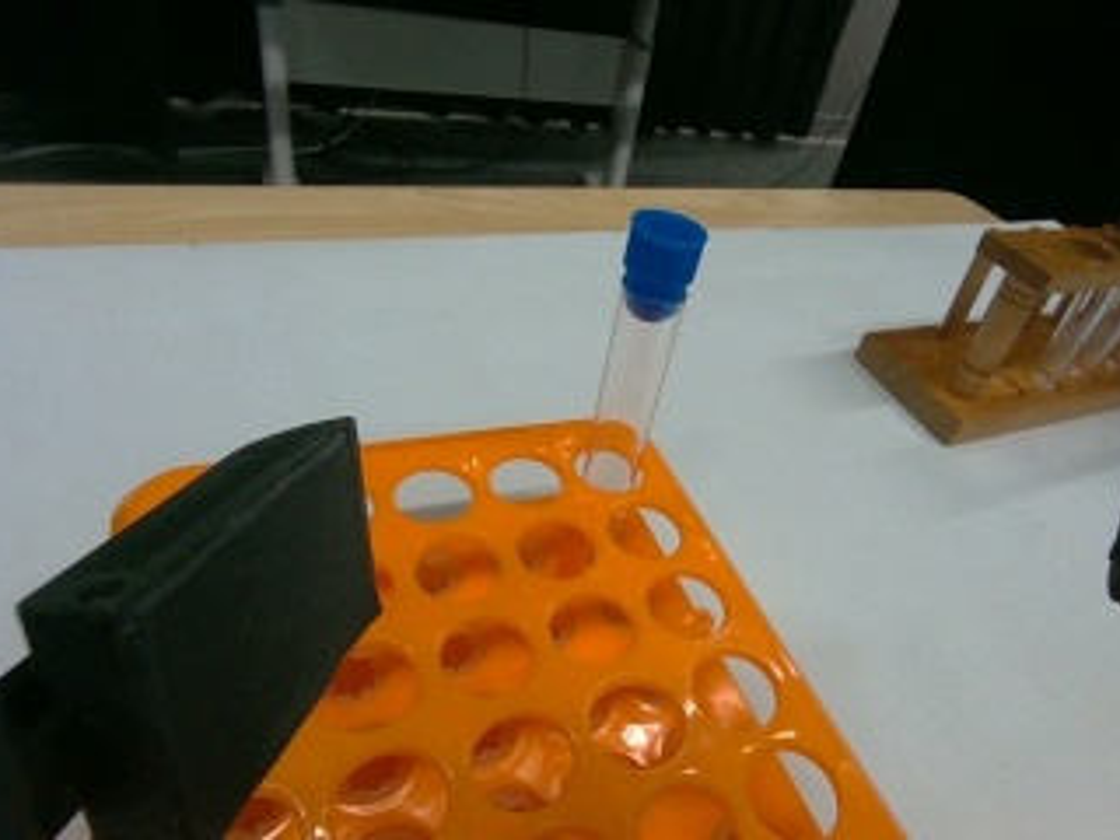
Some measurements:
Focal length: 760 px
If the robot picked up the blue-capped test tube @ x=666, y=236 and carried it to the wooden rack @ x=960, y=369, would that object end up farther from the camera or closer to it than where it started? Farther
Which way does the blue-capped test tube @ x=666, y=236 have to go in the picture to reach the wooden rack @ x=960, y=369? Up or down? Down
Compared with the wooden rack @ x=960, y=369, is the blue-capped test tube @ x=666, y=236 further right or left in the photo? Left
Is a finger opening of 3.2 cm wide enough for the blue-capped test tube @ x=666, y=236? Yes
